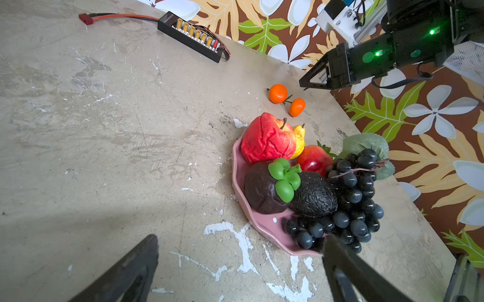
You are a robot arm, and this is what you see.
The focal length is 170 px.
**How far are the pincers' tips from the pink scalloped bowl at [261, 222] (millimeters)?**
123

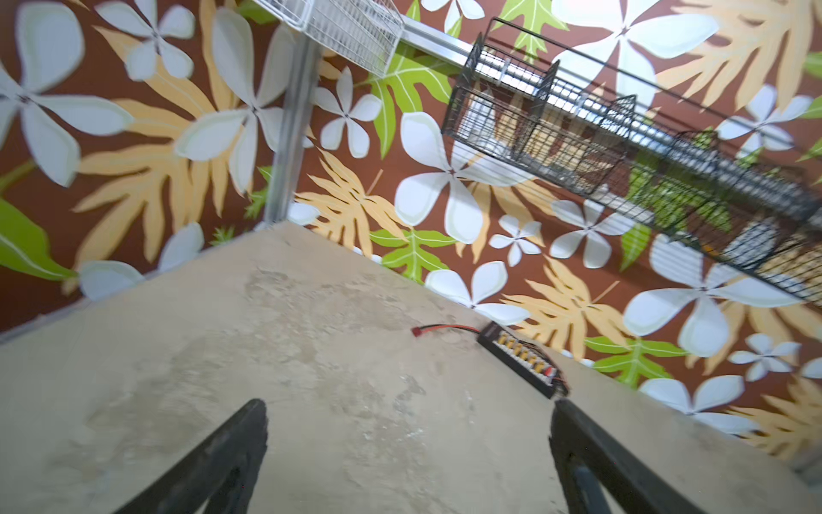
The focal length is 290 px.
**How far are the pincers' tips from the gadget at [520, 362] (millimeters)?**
438

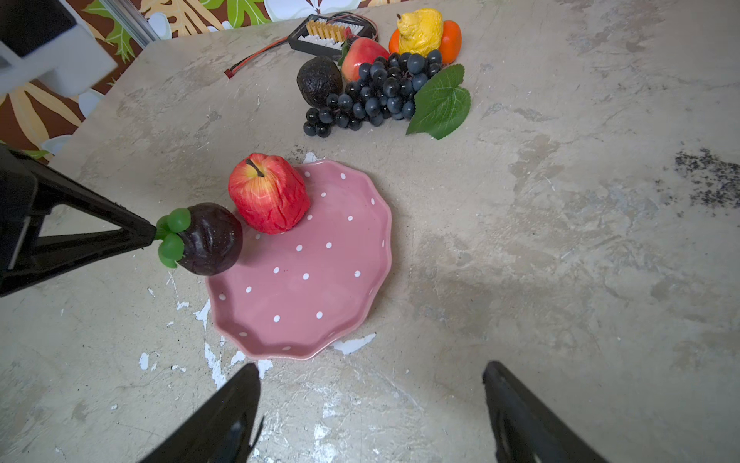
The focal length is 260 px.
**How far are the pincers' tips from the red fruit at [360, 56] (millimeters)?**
344

